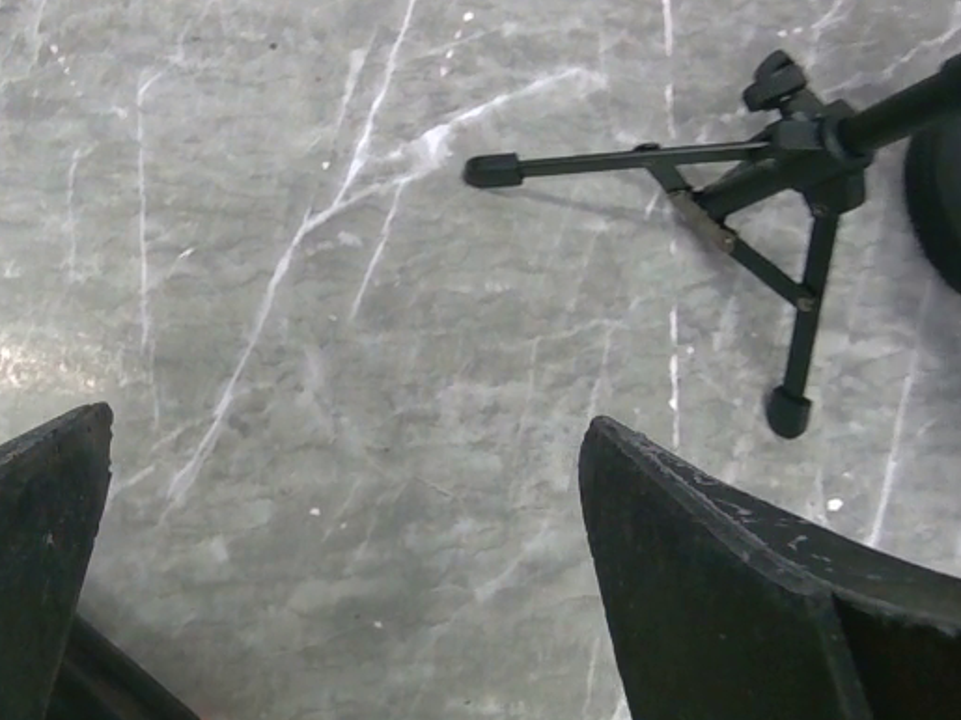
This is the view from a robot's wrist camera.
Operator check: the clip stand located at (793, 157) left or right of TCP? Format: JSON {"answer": "right"}
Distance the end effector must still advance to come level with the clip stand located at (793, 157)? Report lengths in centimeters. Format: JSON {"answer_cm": 15.2}
